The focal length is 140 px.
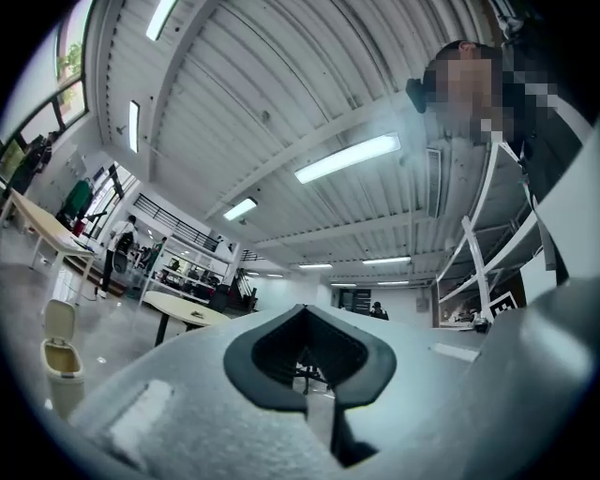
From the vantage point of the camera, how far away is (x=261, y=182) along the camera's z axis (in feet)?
7.721

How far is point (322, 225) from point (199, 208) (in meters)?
3.532

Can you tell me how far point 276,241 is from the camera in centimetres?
426.1

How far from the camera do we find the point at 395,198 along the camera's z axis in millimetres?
2034

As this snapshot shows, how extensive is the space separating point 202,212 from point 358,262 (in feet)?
16.884

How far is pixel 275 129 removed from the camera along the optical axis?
1500mm

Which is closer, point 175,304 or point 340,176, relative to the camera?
point 175,304

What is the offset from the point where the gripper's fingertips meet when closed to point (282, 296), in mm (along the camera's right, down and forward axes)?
(-777, 2366, 5281)

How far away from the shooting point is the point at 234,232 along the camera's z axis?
4415 mm

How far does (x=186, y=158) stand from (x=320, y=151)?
247.2 centimetres

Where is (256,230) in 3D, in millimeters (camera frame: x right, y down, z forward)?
(-1340, -185, 4061)

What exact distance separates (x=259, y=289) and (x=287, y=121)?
19.923 feet

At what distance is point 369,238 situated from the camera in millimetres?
3192

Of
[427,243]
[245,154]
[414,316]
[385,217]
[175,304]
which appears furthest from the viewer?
[414,316]

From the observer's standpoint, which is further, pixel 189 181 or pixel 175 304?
pixel 189 181

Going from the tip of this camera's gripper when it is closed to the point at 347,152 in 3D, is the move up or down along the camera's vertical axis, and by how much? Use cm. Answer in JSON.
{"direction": "up", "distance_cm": 88.7}

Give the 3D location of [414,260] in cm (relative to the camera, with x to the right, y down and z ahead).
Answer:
(322.7, 68.1, 340.3)

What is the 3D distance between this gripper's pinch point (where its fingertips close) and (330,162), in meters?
1.566

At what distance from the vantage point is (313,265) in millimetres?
4522

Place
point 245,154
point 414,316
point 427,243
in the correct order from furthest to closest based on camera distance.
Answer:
point 414,316, point 427,243, point 245,154

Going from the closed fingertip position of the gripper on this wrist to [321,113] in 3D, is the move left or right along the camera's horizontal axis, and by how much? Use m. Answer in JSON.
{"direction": "right", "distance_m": 0.201}

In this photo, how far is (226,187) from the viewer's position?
2.606 meters

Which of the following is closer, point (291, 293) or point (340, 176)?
point (340, 176)

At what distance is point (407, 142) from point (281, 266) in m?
5.052

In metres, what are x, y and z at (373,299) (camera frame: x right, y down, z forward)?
(2.777, 2.453, 4.893)

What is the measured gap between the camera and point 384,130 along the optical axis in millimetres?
1225

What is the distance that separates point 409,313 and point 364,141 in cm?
593.1
